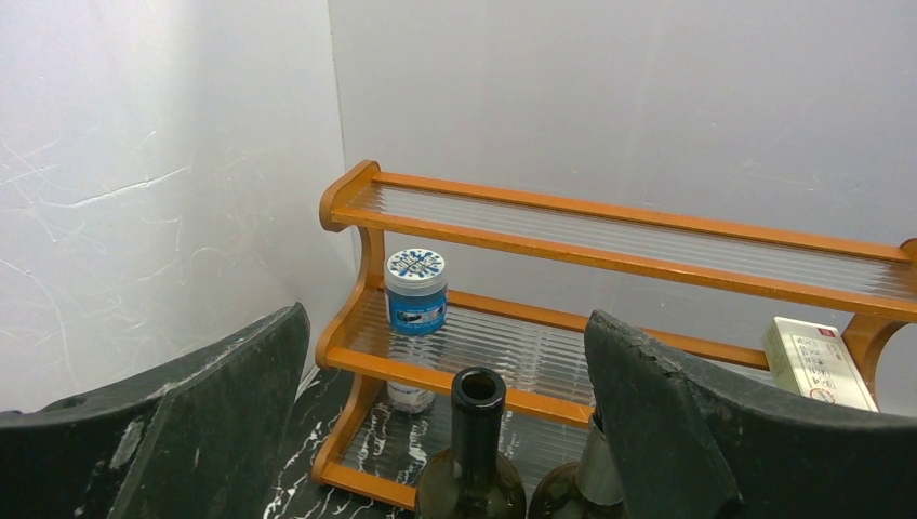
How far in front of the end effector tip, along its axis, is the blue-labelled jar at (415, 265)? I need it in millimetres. 214 millimetres.
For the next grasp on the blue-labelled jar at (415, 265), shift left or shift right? Left.
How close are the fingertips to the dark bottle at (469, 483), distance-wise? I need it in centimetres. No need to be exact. 17 centimetres.
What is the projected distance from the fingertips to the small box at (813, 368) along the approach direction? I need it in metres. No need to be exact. 0.11 metres.
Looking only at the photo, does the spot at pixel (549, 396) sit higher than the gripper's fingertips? No.
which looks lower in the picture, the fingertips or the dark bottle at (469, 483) The dark bottle at (469, 483).
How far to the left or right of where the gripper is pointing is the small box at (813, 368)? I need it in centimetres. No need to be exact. 32 centimetres right.
